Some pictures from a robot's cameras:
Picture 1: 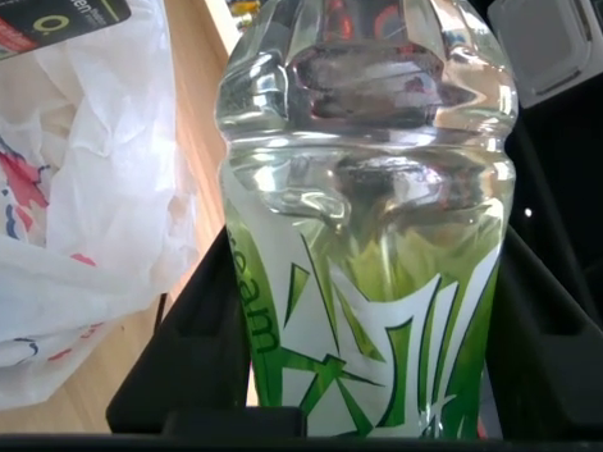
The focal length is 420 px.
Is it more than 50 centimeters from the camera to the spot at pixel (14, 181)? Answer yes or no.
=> no
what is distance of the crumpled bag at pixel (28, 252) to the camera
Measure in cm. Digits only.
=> 16.9
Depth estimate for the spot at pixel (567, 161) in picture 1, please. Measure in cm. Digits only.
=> 290.3
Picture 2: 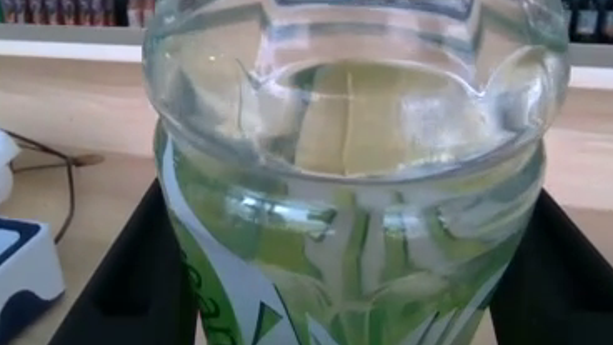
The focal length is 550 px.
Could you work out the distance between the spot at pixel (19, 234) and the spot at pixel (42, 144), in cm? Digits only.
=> 37.6
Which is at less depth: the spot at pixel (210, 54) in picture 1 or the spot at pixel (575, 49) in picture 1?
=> spot at pixel (210, 54) in picture 1
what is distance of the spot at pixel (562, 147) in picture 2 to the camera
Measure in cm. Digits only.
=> 54.2
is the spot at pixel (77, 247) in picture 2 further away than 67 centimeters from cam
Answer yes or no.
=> no
